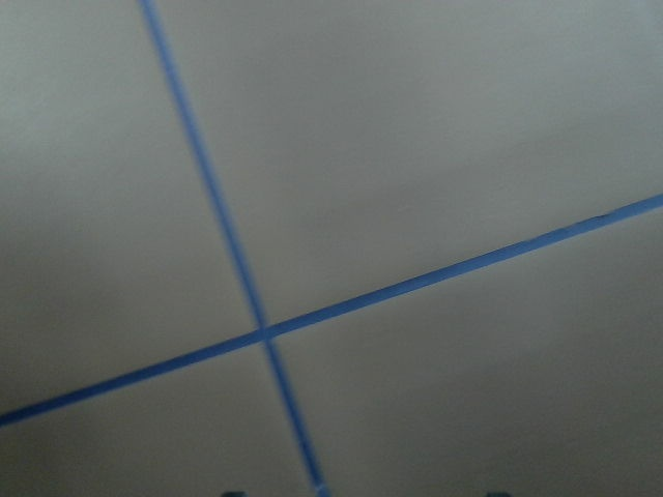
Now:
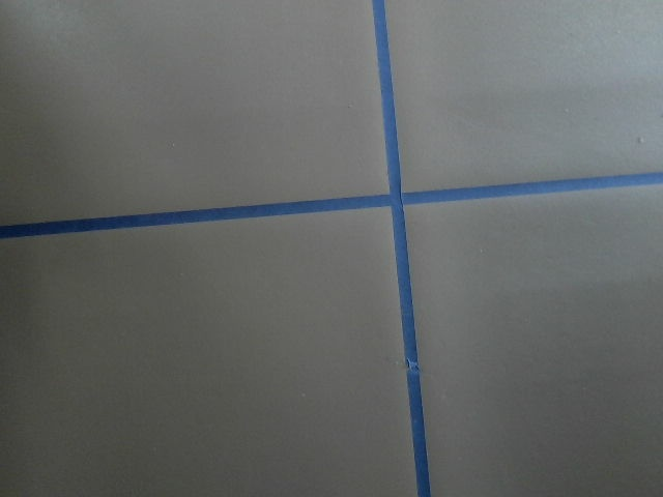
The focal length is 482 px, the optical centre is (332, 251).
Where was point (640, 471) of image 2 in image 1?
out of view
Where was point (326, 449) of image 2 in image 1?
out of view
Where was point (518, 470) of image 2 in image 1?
out of view
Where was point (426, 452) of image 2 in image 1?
out of view
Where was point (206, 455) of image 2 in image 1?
out of view
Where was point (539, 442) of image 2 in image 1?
out of view
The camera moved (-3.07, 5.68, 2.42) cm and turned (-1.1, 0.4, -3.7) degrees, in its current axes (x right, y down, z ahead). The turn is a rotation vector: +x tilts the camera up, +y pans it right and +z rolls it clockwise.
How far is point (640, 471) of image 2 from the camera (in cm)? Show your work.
Match in image 1: out of view, so can't triangulate
Estimated depth ≈ 38.5 cm
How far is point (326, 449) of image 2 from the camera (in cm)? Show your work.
Match in image 1: out of view, so can't triangulate
Estimated depth ≈ 37.9 cm
